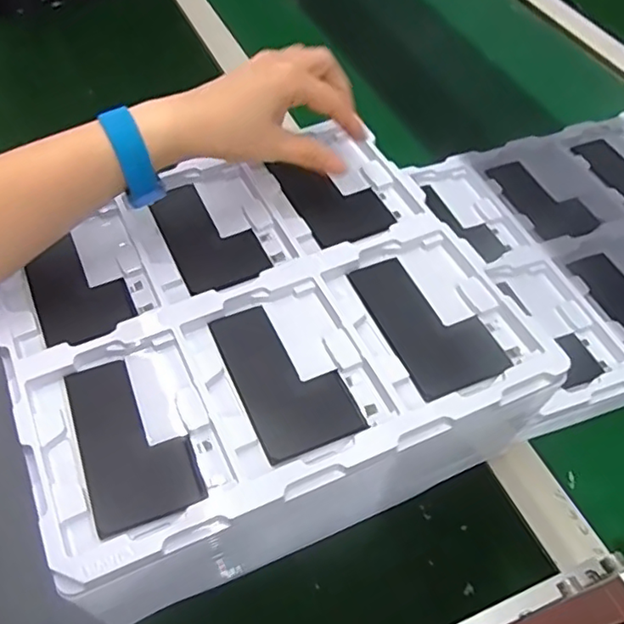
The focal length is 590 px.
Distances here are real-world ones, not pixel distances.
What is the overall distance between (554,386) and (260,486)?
0.193 m

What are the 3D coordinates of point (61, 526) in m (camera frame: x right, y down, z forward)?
(-0.134, 0.115, 0.296)

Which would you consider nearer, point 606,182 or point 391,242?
point 391,242

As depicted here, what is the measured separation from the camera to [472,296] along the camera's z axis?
15.88 inches

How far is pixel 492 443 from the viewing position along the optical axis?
421mm

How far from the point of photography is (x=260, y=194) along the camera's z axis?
45.5 cm

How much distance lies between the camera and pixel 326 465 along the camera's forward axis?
32.1 cm

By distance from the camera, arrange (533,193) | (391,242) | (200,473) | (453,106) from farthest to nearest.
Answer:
(453,106)
(533,193)
(391,242)
(200,473)

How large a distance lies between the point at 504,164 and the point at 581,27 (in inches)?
15.37

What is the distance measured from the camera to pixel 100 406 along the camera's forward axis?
1.140 ft

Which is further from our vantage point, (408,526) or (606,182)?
(606,182)

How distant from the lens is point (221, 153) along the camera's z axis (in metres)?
0.389

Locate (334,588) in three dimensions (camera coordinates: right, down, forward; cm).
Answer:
(1.6, 19.3, 40.1)

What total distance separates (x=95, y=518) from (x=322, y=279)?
20.8 centimetres

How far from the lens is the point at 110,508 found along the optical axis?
30.8 centimetres

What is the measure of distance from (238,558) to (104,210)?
0.270 meters

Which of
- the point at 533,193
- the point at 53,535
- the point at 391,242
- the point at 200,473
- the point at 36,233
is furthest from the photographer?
the point at 533,193

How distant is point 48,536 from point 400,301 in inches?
10.19

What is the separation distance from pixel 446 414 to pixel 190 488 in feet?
0.498

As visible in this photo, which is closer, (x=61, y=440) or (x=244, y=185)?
(x=61, y=440)

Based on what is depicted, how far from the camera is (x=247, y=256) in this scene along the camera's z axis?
0.420 m

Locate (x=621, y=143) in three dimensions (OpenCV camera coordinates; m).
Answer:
(0.319, -0.173, 0.656)

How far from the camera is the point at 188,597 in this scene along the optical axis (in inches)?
14.99
